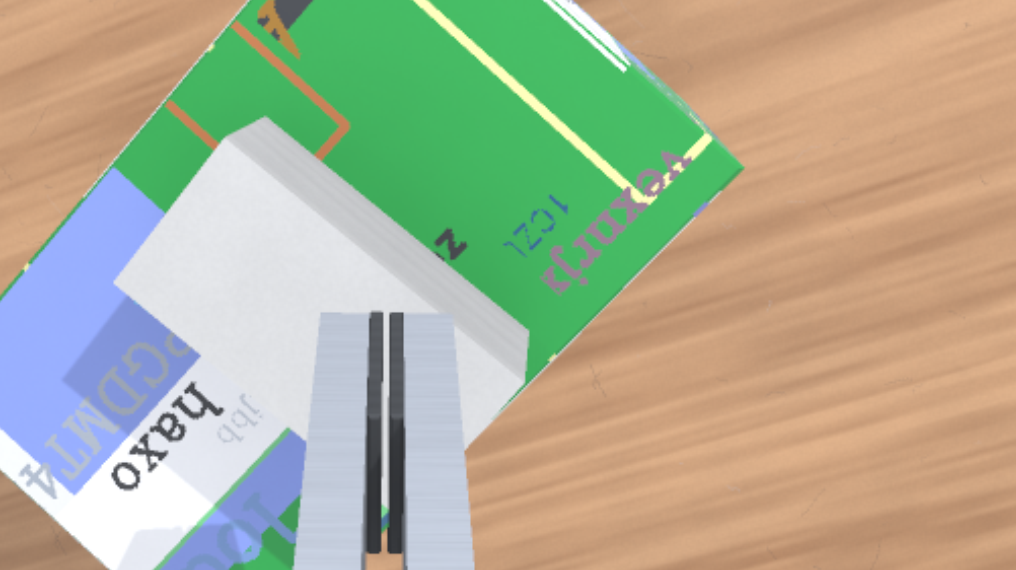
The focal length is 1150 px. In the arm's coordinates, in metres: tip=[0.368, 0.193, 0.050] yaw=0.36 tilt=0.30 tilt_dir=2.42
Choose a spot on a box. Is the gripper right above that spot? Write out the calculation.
Box: pixel (412, 128)
Where the gripper would land: (413, 310)
Offset right in the image ≈ -0.004 m
Offset up in the image ≈ 0.023 m
Image right, in the arm's axes = (cos(yaw), sin(yaw)) = (cos(0.36), sin(0.36)) = (0.936, 0.352)
Image up, in the arm's axes = (-sin(yaw), cos(yaw)) = (-0.352, 0.936)
Move = offset right · image right + offset up · image up = -0.004 · (0.936, 0.352) + 0.023 · (-0.352, 0.936) = (-0.012, 0.020) m
Goal = tip + move = (0.368, 0.193) + (-0.012, 0.020) = (0.356, 0.213) m
Length of the move = √((-0.012)² + 0.020²) = 0.023 m
Lined up (within 0.02 m)? 0.023 ≥ 0.02, so no
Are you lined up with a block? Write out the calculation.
Block: pixel (299, 262)
Where the gripper would land: (413, 310)
Offset right in the image ≈ -0.017 m
Offset up in the image ≈ 0.005 m
Image right, in the arm's axes = (cos(yaw), sin(yaw)) = (cos(0.36), sin(0.36)) = (0.936, 0.352)
Image up, in the arm's axes = (-sin(yaw), cos(yaw)) = (-0.352, 0.936)
Move = offset right · image right + offset up · image up = -0.017 · (0.936, 0.352) + 0.005 · (-0.352, 0.936) = (-0.018, -0.001) m
Goal = tip + move = (0.368, 0.193) + (-0.018, -0.001) = (0.350, 0.192) m
Length of the move = √((-0.018)² + (-0.001)²) = 0.018 m
Lined up (within 0.02 m)? 0.018 < 0.02, so yes
